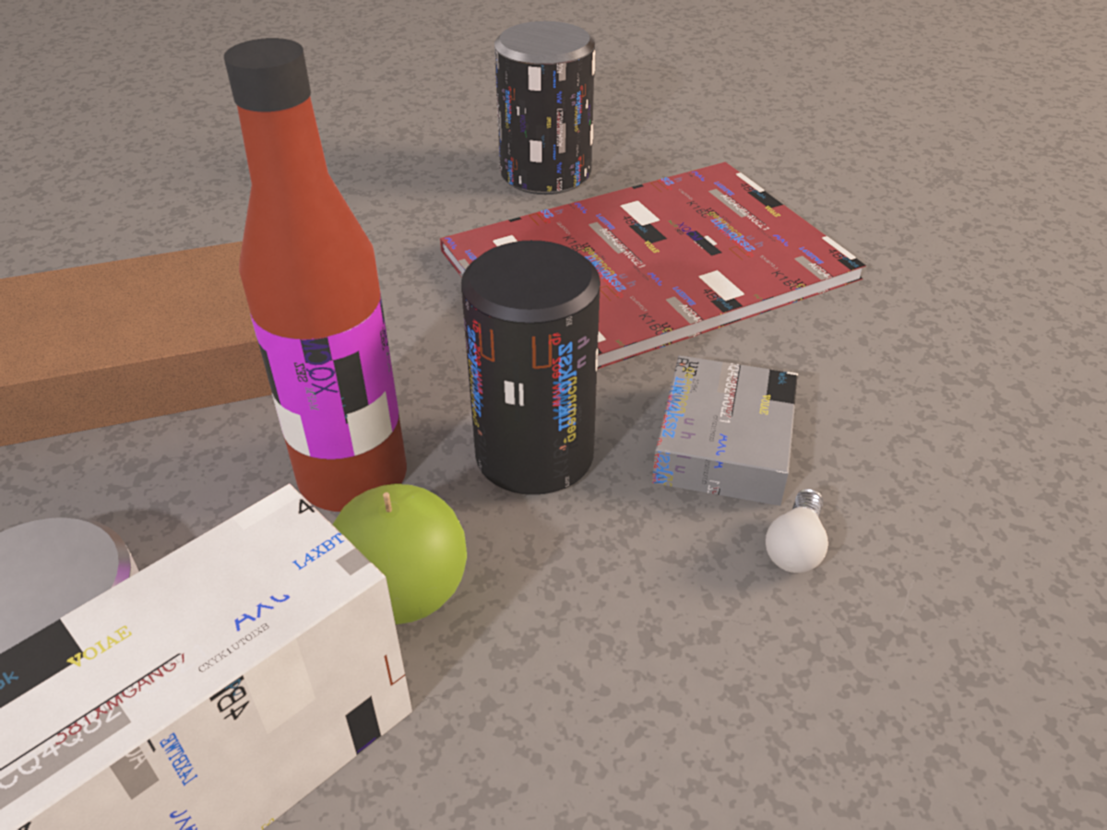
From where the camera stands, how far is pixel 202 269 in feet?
1.93

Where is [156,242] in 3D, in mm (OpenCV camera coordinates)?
(-291, -127, 691)

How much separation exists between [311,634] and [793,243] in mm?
465

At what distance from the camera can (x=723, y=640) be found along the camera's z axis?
43.8cm

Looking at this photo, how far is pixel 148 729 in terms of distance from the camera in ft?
0.99

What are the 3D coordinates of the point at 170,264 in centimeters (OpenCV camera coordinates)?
(-24.1, -9.5, 59.4)

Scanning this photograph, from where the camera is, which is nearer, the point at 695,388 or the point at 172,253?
the point at 695,388

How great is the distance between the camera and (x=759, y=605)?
452 mm

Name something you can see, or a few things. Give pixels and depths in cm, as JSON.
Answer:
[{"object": "can", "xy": [545, 106], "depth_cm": 68.7}, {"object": "book", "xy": [679, 255], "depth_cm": 65.4}]

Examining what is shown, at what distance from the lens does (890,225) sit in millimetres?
705

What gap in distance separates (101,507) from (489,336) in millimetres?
235

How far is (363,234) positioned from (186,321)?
7.20 inches

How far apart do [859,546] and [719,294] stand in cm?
20.8

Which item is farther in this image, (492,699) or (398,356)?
(398,356)

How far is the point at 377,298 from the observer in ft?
1.43

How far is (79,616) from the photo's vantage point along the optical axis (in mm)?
333

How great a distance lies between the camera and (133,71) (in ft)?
3.01

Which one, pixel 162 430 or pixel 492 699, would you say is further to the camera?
pixel 162 430
